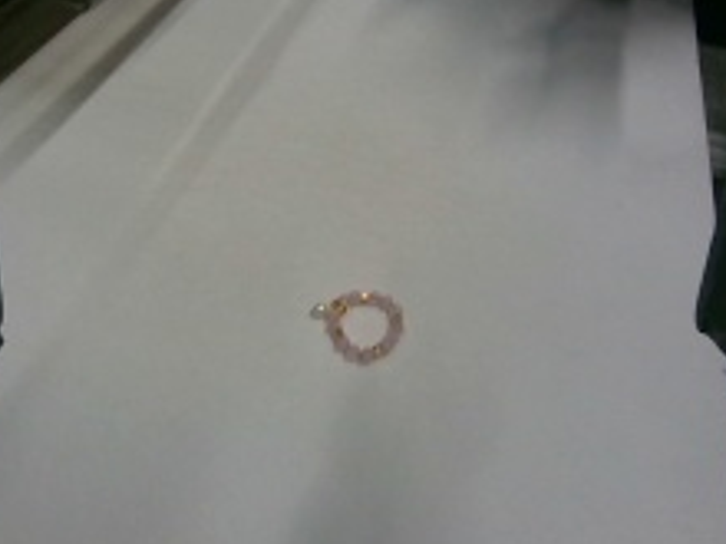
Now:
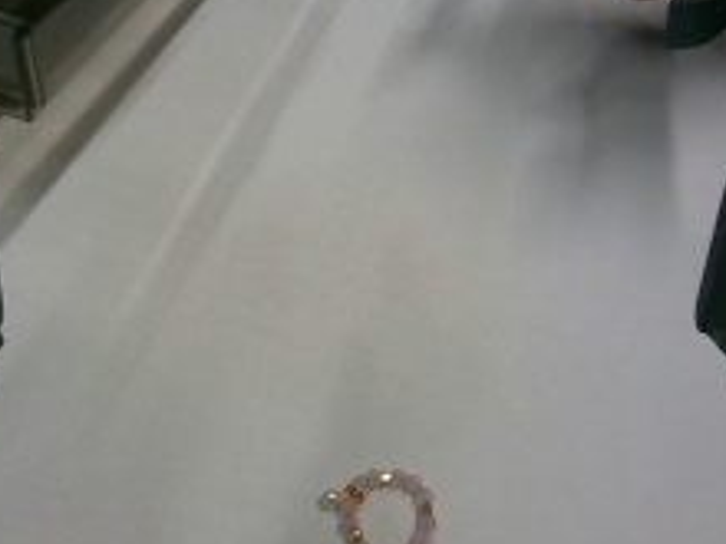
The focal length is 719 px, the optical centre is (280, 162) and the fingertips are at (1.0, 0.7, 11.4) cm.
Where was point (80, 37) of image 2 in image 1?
out of view
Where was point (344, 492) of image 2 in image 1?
[331, 306]
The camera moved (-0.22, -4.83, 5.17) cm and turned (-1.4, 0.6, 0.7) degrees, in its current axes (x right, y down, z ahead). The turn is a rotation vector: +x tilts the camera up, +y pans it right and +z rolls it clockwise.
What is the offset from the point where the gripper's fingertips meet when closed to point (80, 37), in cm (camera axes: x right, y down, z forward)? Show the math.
In image 1: out of view, so can't triangulate
Depth ~ 22.1 cm
Right of the camera = (x - centre x) * depth / focal length = (80 - 280) * 22.1 / 719 = -6.1 cm
Down from the camera = (y - centre y) * depth / focal length = (37 - 162) * 22.1 / 719 = -3.8 cm
From the fingertips = (right, down, depth) - fingertips = (-6.1, -3.8, 22.1) - (1.0, 0.7, 11.4) = (-7.1, -4.5, 10.7) cm
Is that point where the fingertips would close? no
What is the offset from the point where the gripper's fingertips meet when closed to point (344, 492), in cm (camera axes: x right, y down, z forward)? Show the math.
In image 1: (331, 306)
Lens distortion: small
With the camera's turn undone = (331, 306) rotated by (1.4, -0.6, -0.7) degrees = (325, 287)
Shift in y = 287 - 492 = -205 px
Pixels from centre = 287 - 162 = 125 px
Depth = (focal length * move down - pixels from centre * move ahead) / shift = (719 * (-4.83) - 125 * 5.17) / (-205) = (-3472.77 - 646.25) / (-205) = -4119.02 / (-205) = 20.1 cm
Right of the camera = (x - centre x) * depth / focal length = (344 - 280) * 20.1 / 719 = 1.8 cm
Down from the camera = (y - centre y) * depth / focal length = (492 - 162) * 20.1 / 719 = 9.2 cm
From the fingertips = (right, down, depth) - fingertips = (1.8, 9.2, 20.1) - (1.0, 0.7, 11.4) = (0.8, 8.5, 8.7) cm
Is that point where the fingertips would close? no
